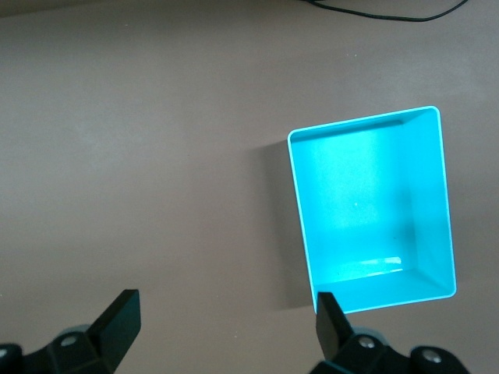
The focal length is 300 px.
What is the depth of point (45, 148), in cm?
57.9
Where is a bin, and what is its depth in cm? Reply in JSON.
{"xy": [373, 206], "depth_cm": 58.0}
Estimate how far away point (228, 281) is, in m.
0.607
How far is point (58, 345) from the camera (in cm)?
10.2
